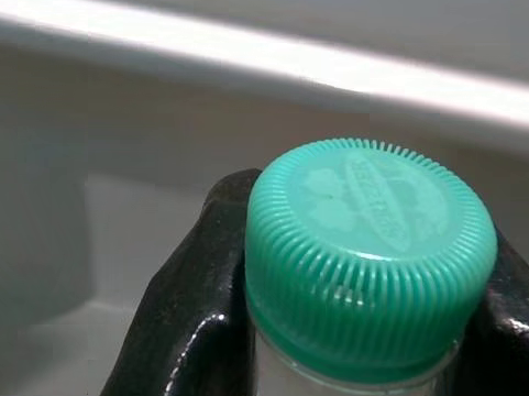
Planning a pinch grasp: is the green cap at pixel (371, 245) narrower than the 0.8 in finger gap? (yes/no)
No
